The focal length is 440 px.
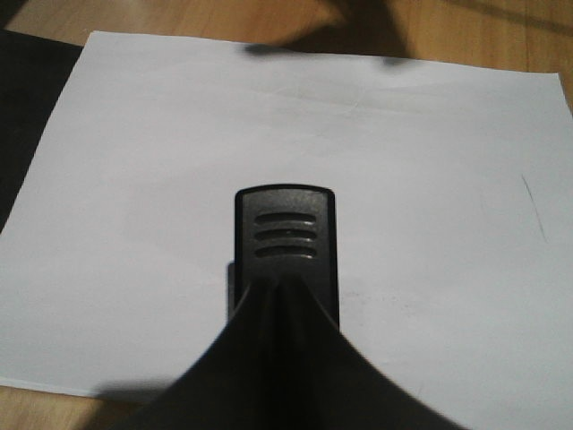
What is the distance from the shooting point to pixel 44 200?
229 mm

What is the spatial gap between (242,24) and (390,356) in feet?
0.73

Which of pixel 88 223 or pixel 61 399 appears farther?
pixel 88 223

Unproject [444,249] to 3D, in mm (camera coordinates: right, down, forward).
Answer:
(80, 26, 212)

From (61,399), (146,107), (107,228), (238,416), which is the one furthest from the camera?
(146,107)

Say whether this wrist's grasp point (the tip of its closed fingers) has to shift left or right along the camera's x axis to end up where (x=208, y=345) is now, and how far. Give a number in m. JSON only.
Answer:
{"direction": "left", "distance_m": 0.030}

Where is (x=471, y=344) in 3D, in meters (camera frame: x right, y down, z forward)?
(0.084, 0.064, 0.192)

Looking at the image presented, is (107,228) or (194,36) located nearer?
(107,228)

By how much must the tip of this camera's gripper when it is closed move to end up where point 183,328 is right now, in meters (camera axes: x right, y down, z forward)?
(-0.041, 0.029, 0.077)

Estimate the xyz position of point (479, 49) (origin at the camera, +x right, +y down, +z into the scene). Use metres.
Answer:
(0.128, -0.092, 0.282)

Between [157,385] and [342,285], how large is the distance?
0.297ft

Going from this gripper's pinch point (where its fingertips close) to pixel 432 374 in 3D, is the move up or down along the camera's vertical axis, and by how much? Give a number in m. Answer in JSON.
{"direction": "down", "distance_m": 0.045}

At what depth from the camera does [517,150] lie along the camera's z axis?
239 mm

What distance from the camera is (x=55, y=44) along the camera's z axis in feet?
0.92

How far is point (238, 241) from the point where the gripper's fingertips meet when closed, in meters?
0.02

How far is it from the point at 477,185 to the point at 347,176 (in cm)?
6.6

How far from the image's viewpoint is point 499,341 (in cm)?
19.2

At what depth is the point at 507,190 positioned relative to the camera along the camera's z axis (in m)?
0.23

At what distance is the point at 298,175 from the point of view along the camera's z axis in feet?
0.76

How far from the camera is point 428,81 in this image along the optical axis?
0.866 ft

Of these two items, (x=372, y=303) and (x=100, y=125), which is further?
(x=100, y=125)

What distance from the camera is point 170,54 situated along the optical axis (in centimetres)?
28.1

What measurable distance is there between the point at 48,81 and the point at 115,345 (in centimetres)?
16.5

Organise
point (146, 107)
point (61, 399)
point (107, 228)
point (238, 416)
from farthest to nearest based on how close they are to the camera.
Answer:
point (146, 107), point (107, 228), point (61, 399), point (238, 416)

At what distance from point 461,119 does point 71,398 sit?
0.23 m

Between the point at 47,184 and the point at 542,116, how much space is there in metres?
0.27

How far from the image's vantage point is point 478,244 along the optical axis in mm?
214
